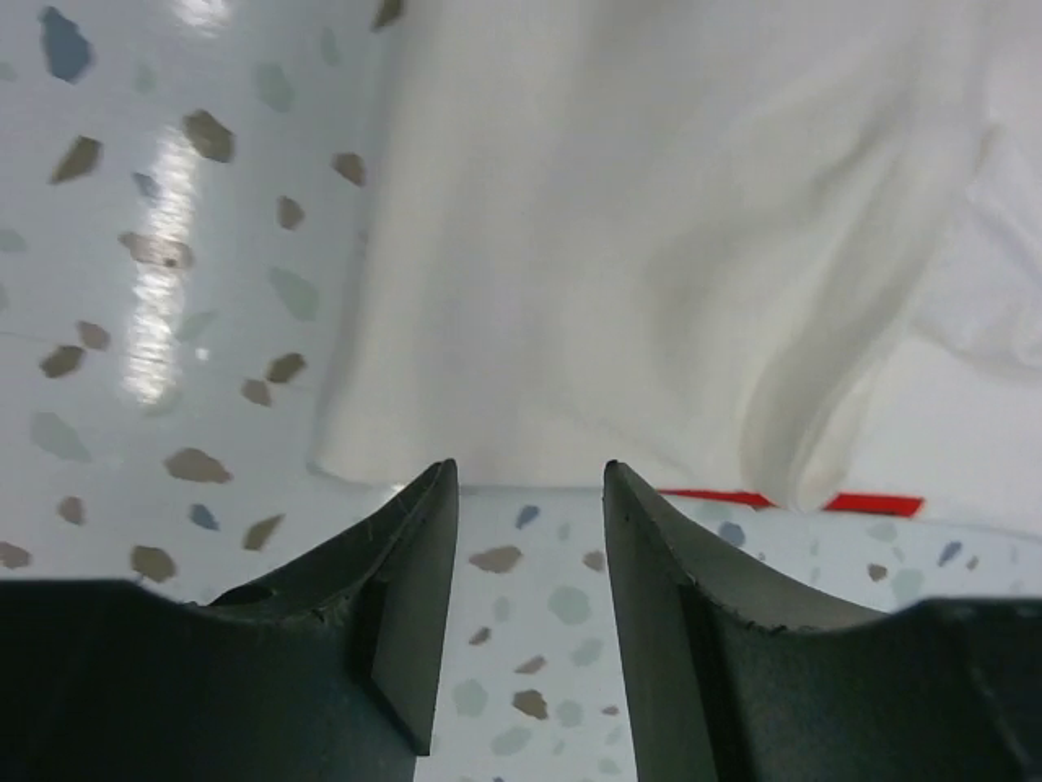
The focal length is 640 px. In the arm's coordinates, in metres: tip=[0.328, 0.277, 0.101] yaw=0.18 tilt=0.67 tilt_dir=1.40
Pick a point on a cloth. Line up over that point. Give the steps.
Cloth: at (663, 215)
Going straight down, the gripper lands at: (464, 388)
Offset right in the picture ≈ 0.076 m
Offset up in the picture ≈ 0.061 m
Picture right, in the arm's axes = (cos(yaw), sin(yaw)) = (cos(0.18), sin(0.18)) = (0.984, 0.179)
Picture up, in the arm's axes = (-sin(yaw), cos(yaw)) = (-0.179, 0.984)
Move = offset right · picture right + offset up · picture up = 0.076 · (0.984, 0.179) + 0.061 · (-0.179, 0.984) = (0.064, 0.074) m
Target = tip + move = (0.328, 0.277) + (0.064, 0.074) = (0.392, 0.351) m
Length of the move = √(0.064² + 0.074²) = 0.098 m
Lined up before the move (within 0.02 m)? 0.098 ≥ 0.02, so no
